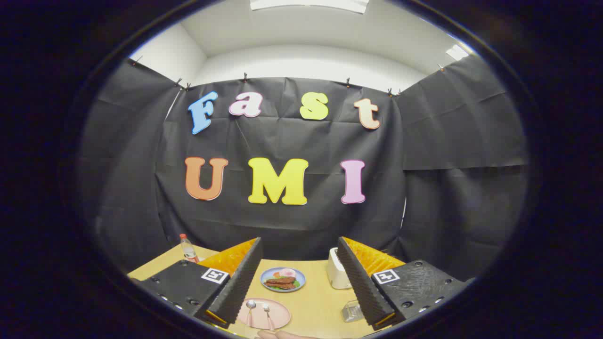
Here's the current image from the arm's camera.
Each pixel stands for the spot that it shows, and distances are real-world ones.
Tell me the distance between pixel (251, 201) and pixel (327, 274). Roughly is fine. 631mm
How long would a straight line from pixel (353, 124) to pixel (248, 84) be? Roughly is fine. 846mm
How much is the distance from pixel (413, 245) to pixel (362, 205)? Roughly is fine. 512mm
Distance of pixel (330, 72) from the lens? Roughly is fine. 984mm
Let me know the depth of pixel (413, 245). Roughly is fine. 690mm
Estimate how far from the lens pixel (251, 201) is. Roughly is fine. 833mm
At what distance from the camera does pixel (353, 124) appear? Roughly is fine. 949mm
